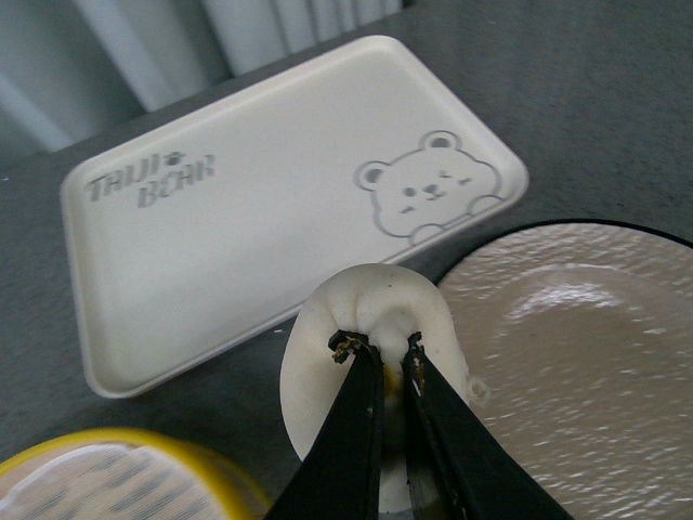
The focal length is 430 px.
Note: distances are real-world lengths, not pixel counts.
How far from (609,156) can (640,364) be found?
0.190 m

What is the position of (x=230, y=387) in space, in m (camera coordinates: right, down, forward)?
(-0.081, 0.084, 0.300)

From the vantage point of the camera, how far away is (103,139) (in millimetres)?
471

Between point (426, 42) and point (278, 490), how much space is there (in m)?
0.459

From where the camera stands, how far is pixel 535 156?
14.65 inches

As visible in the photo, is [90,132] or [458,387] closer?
[458,387]

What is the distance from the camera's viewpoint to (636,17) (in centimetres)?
44.0

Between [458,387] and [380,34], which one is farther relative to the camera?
[380,34]

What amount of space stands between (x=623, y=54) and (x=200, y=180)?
1.406 feet

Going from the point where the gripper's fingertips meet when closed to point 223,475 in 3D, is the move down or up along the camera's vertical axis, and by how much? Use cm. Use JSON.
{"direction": "down", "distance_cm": 9.0}

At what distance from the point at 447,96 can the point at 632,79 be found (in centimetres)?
17.0

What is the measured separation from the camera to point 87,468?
0.255 meters

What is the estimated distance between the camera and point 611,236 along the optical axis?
0.890 feet

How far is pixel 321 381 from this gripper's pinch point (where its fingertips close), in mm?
16

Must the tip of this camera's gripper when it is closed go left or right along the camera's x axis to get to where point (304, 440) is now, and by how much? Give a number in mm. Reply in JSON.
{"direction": "left", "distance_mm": 19}

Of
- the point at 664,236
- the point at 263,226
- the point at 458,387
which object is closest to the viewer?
the point at 458,387

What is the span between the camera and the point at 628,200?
0.335 m

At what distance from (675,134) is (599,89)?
3.08 inches

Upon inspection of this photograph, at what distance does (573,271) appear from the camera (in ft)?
0.909

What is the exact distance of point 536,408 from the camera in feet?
0.826

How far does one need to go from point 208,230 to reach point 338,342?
0.310 m

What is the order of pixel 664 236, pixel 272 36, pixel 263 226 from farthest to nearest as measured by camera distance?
pixel 272 36
pixel 263 226
pixel 664 236

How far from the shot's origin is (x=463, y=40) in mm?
467

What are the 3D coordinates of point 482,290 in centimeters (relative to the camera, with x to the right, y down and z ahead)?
(8.7, 1.6, 27.6)

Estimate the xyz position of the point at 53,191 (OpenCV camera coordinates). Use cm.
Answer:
(-30.2, -7.8, 44.2)

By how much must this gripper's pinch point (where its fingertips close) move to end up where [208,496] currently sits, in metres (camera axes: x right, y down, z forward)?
(-0.078, 0.094, 0.114)

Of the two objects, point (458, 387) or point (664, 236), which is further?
point (664, 236)
